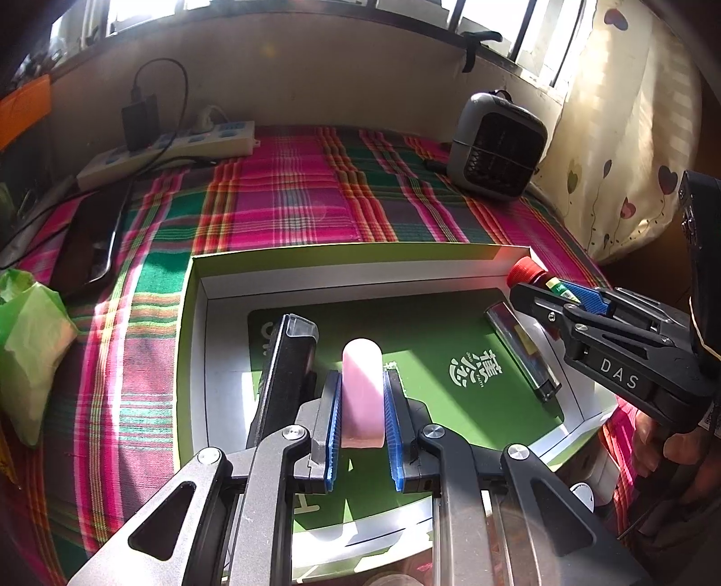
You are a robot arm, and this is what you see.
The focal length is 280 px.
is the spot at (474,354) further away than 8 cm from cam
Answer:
Yes
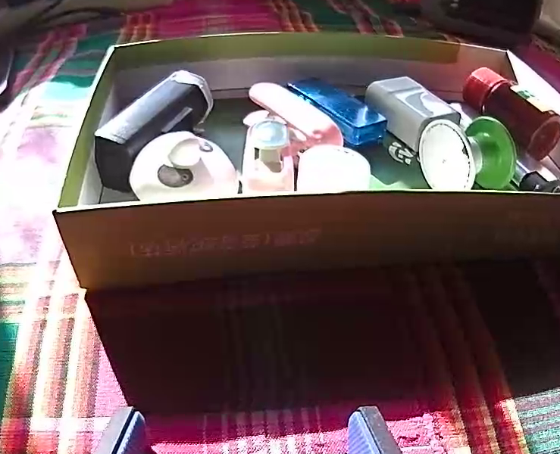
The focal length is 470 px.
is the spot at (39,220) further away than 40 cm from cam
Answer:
No
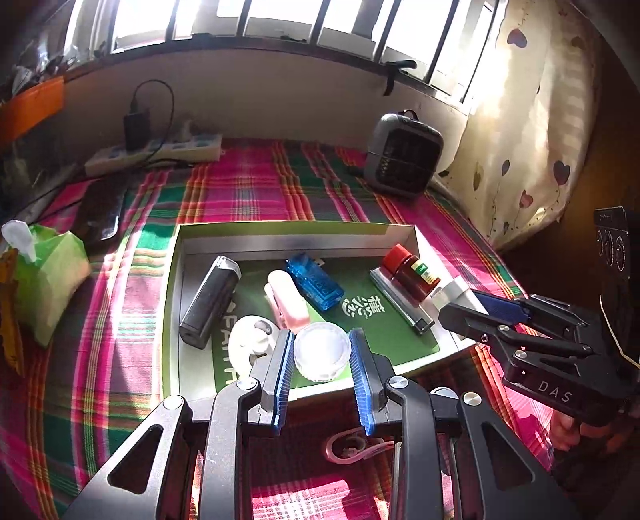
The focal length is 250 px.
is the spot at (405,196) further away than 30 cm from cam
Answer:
Yes
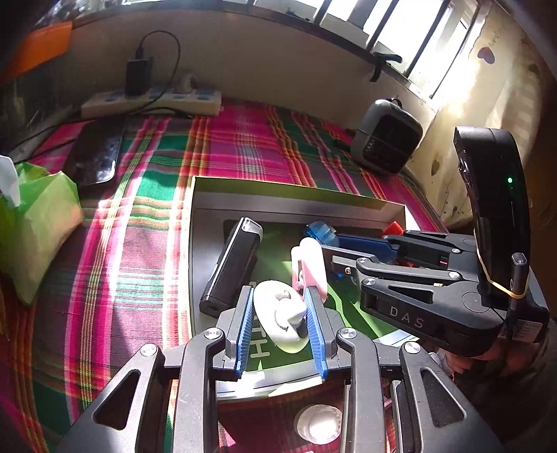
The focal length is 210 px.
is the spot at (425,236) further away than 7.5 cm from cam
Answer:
Yes
